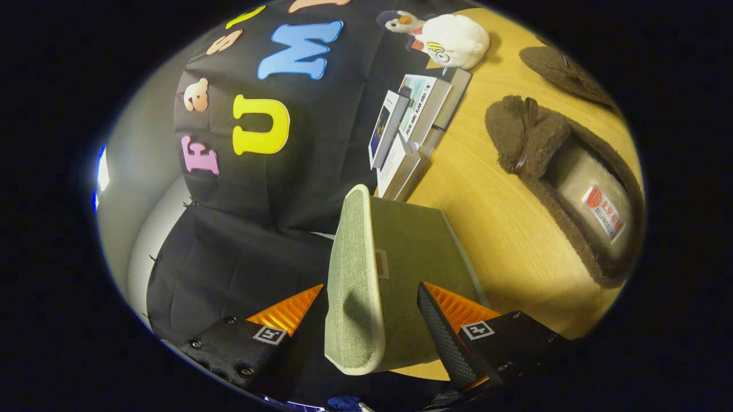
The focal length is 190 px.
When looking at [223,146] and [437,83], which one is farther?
[223,146]

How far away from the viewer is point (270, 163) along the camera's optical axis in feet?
2.527

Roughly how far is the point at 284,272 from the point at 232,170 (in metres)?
0.671

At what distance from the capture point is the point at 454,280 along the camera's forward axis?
200mm

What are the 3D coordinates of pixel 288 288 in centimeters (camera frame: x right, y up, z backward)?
(-38.8, -39.9, -75.0)

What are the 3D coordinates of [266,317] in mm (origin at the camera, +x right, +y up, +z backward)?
(-62, -71, -81)

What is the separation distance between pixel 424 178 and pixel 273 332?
0.402 m

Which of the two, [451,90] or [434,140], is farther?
[434,140]

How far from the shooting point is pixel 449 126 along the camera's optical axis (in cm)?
31.2

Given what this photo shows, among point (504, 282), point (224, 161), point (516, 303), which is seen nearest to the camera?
point (516, 303)

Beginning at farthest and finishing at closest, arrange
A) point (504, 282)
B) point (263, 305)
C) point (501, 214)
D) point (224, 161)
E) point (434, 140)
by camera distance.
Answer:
point (224, 161), point (263, 305), point (434, 140), point (501, 214), point (504, 282)

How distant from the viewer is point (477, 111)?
0.231 meters

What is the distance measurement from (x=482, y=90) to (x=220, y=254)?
1194 millimetres

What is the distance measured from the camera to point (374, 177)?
845 mm

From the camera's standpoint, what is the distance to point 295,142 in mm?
704

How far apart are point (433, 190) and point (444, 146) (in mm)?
104

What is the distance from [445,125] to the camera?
0.316 meters

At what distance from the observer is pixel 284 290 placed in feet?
2.406

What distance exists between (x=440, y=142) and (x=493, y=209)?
21.2 cm

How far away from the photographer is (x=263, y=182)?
841 millimetres

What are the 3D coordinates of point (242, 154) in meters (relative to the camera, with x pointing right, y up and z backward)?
(-0.628, 0.327, -0.715)

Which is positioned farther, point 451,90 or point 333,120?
point 333,120

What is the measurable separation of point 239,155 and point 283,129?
0.299 meters
